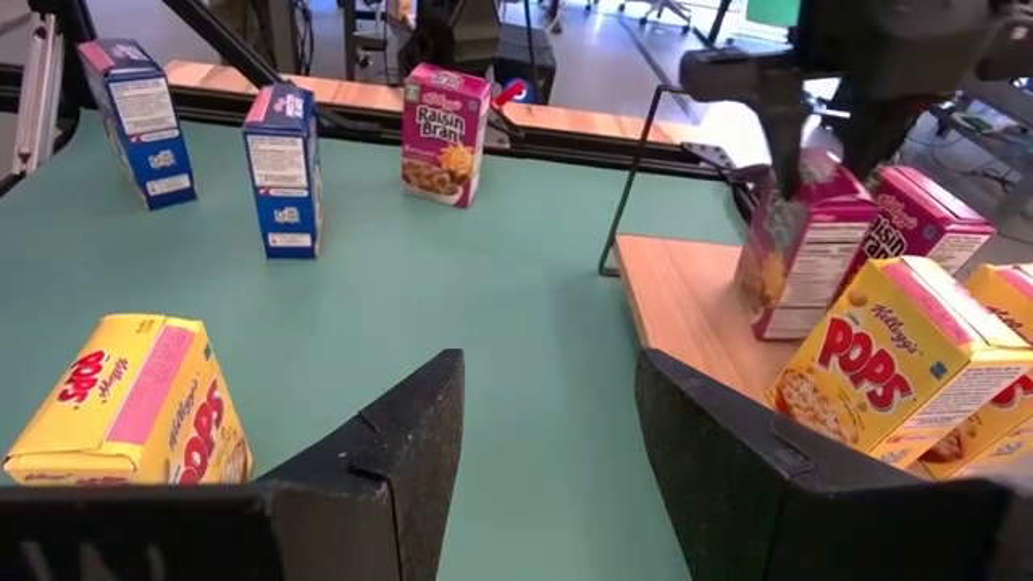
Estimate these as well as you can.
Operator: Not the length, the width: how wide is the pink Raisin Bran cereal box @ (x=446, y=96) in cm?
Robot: I'd estimate 7.9cm.
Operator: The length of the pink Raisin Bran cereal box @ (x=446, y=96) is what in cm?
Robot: I'd put the pink Raisin Bran cereal box @ (x=446, y=96) at 12.5cm.
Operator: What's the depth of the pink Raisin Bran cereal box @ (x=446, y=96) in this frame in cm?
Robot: The camera is 47.6cm from the pink Raisin Bran cereal box @ (x=446, y=96).
